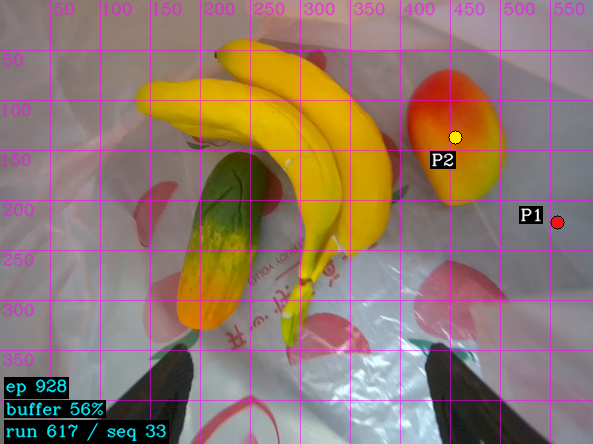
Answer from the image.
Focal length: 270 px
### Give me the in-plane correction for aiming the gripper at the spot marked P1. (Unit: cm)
16.1 cm to the right and 0.1 cm up

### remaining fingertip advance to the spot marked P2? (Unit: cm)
Approximately 9.8 cm

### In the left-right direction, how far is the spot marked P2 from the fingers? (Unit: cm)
8.8 cm to the right

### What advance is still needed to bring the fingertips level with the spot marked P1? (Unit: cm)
Approximately 8.6 cm

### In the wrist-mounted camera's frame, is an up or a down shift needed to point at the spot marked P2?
Up

